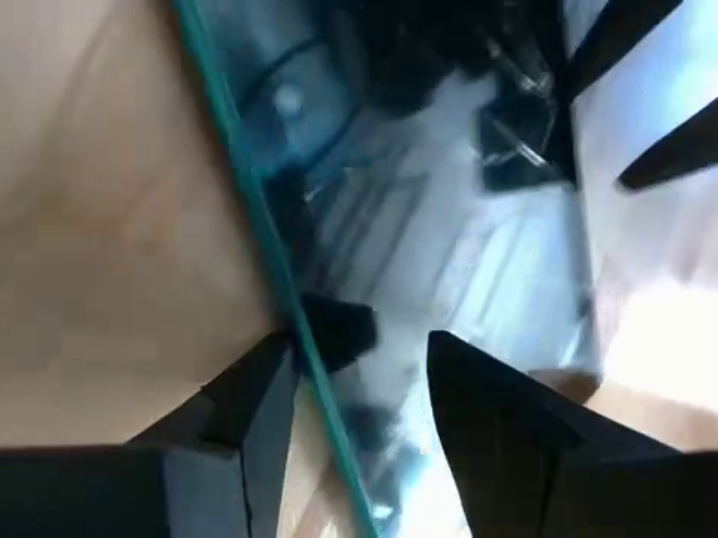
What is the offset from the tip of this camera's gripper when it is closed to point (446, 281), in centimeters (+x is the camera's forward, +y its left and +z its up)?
(2.4, -2.1, 1.6)

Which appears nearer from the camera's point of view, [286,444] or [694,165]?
[286,444]

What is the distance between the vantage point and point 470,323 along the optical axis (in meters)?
0.142

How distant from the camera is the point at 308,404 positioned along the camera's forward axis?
0.370 ft

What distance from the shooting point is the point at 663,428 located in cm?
24.5

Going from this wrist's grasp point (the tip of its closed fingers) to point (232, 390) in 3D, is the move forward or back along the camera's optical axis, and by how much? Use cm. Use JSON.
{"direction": "back", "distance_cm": 3.6}

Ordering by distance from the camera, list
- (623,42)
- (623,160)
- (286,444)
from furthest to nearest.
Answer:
(623,160) → (623,42) → (286,444)

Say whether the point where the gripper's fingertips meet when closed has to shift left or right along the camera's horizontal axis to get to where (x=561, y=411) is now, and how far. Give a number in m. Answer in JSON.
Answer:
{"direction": "right", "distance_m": 0.026}

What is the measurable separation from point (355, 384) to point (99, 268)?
6.5 cm

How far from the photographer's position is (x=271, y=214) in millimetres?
97

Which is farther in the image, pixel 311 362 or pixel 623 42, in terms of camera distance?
pixel 623 42

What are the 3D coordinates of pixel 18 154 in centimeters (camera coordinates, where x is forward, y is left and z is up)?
(6.9, 5.2, 1.7)

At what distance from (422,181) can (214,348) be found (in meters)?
0.065

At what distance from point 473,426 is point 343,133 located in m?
0.065

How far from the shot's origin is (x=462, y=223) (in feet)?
0.439

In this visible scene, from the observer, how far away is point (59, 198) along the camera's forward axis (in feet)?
0.241

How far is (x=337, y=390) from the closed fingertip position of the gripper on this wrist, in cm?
1.4

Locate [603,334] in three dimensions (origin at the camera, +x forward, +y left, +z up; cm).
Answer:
(19.3, -9.4, -2.5)

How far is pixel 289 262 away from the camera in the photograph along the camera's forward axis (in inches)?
4.01

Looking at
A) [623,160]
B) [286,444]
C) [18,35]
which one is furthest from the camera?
[623,160]

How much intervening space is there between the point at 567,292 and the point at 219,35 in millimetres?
139

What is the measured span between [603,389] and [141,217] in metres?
0.189

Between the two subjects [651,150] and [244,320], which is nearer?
[244,320]

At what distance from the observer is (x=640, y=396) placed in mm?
224

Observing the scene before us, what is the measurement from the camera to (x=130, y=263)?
8.2cm

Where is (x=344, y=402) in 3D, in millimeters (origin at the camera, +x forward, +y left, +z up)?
(117, 4, -32)

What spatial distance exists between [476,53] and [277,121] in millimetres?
62
